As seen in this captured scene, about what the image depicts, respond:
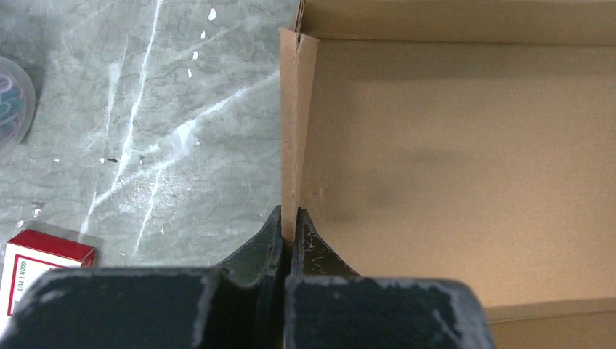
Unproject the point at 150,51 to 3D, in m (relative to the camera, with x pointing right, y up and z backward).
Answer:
(-0.076, 0.061, -0.152)

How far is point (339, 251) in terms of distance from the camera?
0.18m

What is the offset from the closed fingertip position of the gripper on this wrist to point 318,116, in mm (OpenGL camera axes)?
(12, 47, -6)

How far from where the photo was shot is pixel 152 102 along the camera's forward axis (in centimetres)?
15.9

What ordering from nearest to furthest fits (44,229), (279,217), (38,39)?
(279,217) → (38,39) → (44,229)

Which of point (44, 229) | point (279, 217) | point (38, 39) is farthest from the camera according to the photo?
point (44, 229)

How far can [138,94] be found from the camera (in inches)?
6.19

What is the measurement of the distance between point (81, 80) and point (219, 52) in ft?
0.23

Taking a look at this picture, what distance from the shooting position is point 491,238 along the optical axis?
0.634 ft

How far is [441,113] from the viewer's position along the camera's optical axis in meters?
0.16

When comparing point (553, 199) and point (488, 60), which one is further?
point (553, 199)

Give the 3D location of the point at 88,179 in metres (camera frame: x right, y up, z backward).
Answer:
(-0.119, -0.001, -0.169)

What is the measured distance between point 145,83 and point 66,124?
0.05 metres

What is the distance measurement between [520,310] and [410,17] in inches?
8.16

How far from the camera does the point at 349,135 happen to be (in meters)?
0.16

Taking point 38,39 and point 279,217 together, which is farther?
point 38,39

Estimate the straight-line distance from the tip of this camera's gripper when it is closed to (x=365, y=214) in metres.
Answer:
0.05

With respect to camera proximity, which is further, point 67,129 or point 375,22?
point 67,129

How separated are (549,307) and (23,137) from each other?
34.0 cm

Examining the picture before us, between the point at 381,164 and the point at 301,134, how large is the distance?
0.05 metres

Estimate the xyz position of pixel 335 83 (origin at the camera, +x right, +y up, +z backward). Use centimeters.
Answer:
(1.4, 4.5, -15.2)

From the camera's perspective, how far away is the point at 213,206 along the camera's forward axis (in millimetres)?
180

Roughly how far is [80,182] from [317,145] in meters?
0.13

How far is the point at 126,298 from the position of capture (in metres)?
0.03

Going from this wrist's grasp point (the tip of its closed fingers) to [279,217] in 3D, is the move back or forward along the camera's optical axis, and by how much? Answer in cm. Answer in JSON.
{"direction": "back", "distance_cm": 2.5}

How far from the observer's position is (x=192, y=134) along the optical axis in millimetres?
166

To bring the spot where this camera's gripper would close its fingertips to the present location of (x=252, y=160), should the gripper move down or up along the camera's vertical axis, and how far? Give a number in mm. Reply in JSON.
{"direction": "up", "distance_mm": 26}
